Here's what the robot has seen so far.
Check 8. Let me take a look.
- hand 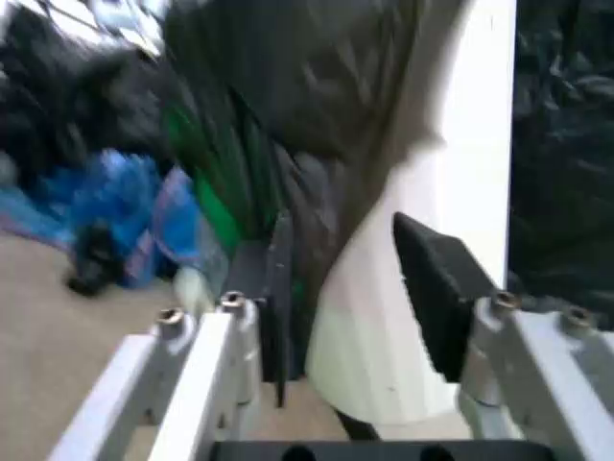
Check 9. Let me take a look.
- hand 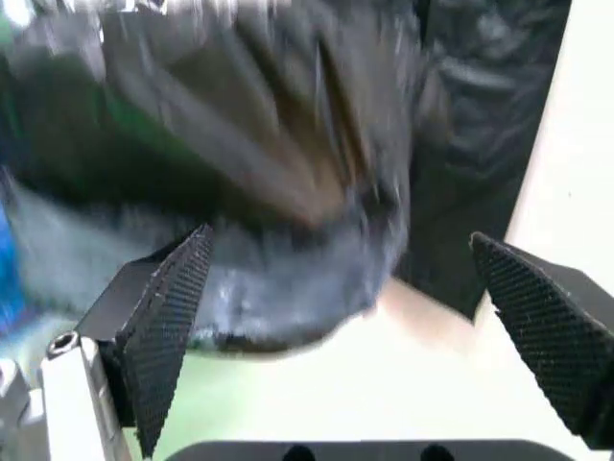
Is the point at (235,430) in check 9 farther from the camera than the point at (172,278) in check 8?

no

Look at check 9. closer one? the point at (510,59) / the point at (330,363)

the point at (510,59)

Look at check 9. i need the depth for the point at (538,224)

36.6 cm

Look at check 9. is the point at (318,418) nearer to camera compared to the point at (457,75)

no

